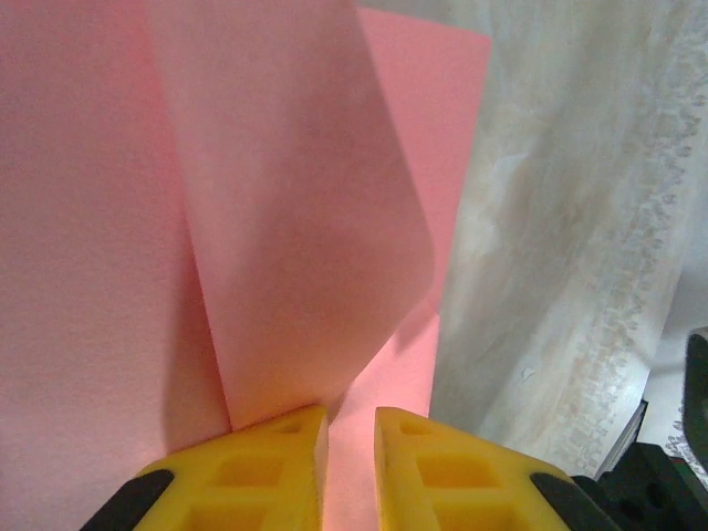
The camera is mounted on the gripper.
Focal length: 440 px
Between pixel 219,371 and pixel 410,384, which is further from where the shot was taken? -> pixel 410,384
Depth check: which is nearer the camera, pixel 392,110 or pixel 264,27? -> pixel 264,27
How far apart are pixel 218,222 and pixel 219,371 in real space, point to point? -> 2.5 centimetres
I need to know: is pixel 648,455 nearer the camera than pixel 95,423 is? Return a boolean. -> false
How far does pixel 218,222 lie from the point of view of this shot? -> 6.5 centimetres
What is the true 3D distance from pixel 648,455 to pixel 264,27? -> 15.7 centimetres
